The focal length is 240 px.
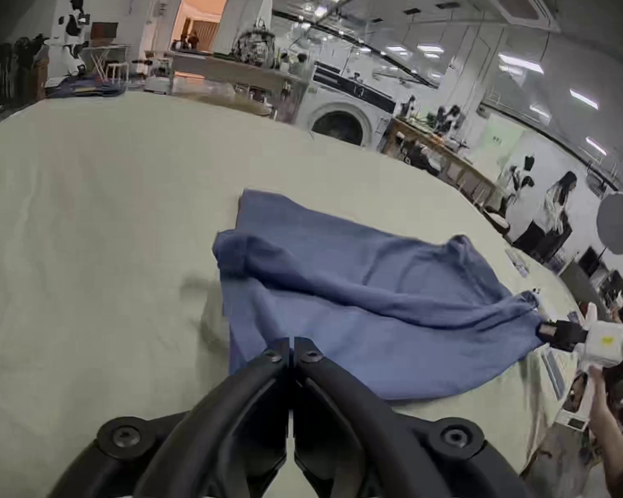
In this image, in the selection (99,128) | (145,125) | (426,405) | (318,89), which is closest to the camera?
(426,405)

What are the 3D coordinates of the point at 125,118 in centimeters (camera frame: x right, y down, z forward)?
(-44.3, -31.4, 38.9)

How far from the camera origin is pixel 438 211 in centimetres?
72.5

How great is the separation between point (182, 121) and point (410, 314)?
2.177 feet

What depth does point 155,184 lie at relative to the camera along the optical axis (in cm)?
28.2

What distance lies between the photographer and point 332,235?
348 mm

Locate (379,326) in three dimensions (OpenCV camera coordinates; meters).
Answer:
(0.083, 0.092, 0.267)

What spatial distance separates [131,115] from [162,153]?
25.5 cm

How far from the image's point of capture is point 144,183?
0.27 m

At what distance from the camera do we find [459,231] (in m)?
0.68

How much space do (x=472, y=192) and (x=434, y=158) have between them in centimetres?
145.3

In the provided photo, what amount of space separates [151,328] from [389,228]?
442 mm

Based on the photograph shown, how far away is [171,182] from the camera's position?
0.986 ft

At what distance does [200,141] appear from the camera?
0.43 m

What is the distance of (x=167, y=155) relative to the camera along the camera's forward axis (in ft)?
1.14

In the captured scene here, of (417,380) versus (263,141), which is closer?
(417,380)

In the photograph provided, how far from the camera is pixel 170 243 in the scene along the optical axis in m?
0.23

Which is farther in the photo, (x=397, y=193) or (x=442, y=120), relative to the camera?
(x=442, y=120)

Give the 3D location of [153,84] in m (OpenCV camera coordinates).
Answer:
(-2.211, -2.354, 2.291)

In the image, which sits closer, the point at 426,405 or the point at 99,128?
the point at 426,405

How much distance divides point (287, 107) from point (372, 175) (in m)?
1.00

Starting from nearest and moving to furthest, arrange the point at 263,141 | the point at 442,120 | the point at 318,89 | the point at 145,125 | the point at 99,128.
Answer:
the point at 99,128, the point at 145,125, the point at 263,141, the point at 318,89, the point at 442,120

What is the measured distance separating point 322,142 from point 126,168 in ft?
2.21
